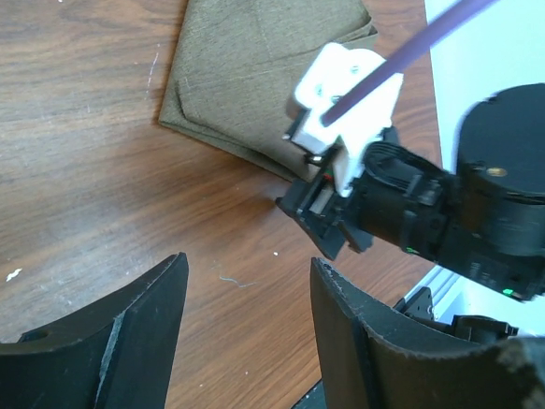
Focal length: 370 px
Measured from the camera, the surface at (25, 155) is 21 centimetres away.
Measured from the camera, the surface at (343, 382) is 9 centimetres away.
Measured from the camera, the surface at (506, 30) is 58 centimetres away.
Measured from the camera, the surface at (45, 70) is 22 centimetres away.
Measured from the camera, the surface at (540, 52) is 56 centimetres away.
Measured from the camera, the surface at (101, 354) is 7 centimetres away.
